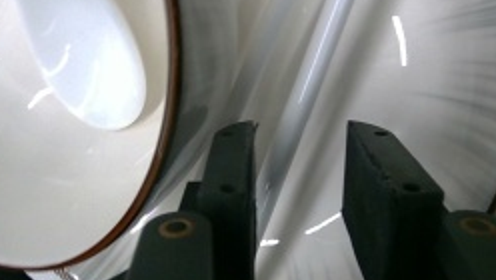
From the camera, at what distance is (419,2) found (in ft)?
0.38

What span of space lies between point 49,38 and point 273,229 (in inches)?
3.84

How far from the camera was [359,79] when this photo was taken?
5.17 inches

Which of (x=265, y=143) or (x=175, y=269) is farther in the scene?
(x=265, y=143)

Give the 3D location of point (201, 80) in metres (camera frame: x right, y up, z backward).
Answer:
(-0.009, 0.011, -0.083)

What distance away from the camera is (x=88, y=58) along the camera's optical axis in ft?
0.44

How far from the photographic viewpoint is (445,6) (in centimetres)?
11.1

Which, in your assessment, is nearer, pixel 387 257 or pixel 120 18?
pixel 387 257

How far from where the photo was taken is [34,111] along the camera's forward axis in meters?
0.15

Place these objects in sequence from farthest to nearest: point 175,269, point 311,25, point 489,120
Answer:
point 311,25, point 489,120, point 175,269

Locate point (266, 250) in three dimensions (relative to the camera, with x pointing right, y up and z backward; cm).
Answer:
(0.7, -4.1, -16.1)

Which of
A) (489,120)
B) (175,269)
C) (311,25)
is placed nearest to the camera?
(175,269)

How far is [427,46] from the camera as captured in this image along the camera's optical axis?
11.8 cm

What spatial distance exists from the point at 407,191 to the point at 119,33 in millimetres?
91

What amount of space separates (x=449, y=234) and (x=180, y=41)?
2.13 inches

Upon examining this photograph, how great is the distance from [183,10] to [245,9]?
0.223 ft

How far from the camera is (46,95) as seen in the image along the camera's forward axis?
0.15m

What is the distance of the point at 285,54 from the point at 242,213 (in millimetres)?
76

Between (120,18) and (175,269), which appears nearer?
(175,269)

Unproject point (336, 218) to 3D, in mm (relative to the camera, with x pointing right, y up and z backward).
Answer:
(30, -27, -148)

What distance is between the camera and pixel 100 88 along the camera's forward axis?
142 mm

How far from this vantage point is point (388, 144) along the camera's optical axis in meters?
0.09

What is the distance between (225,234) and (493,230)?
43 millimetres
